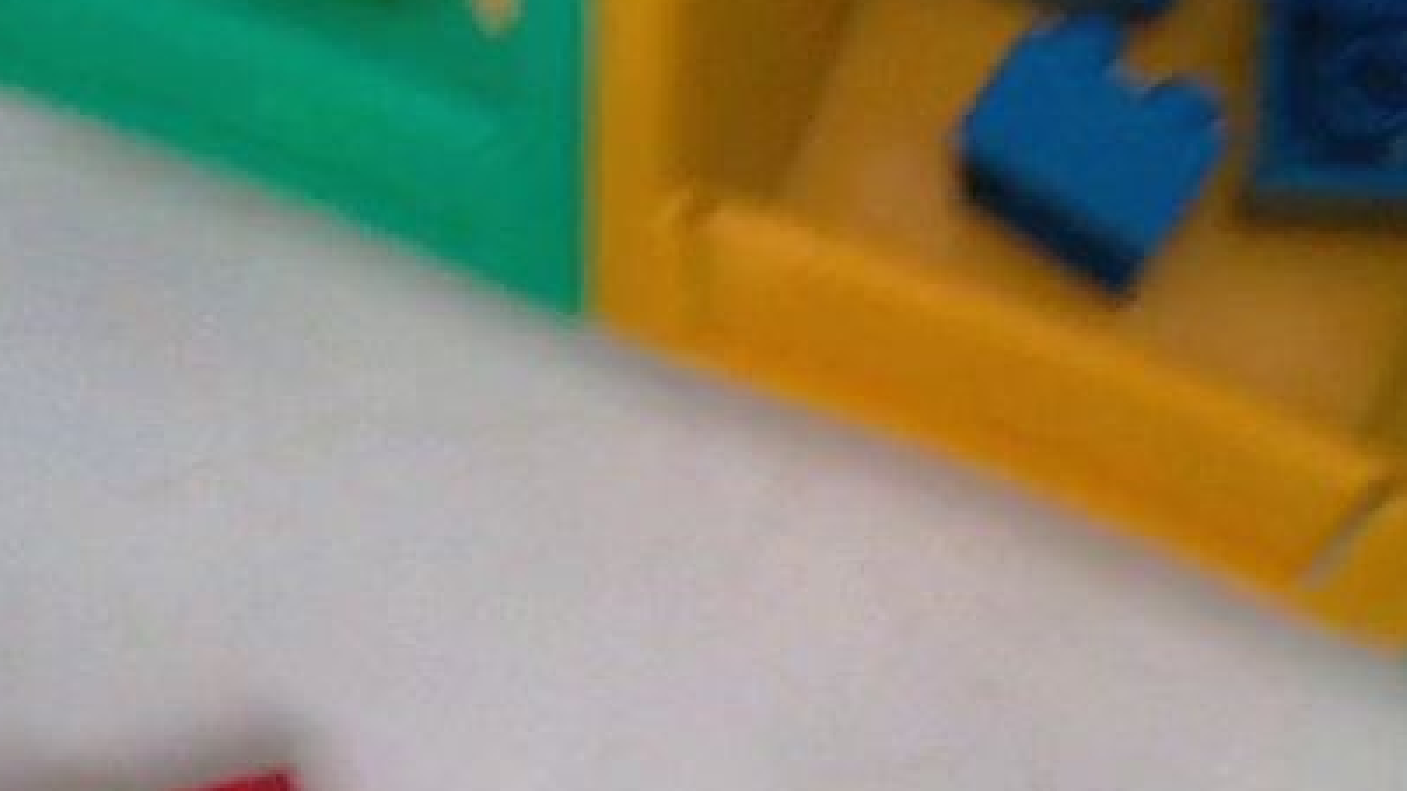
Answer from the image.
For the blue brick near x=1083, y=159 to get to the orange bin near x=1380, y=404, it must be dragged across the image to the right.
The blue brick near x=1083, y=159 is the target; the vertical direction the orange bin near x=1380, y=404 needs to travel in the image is up.
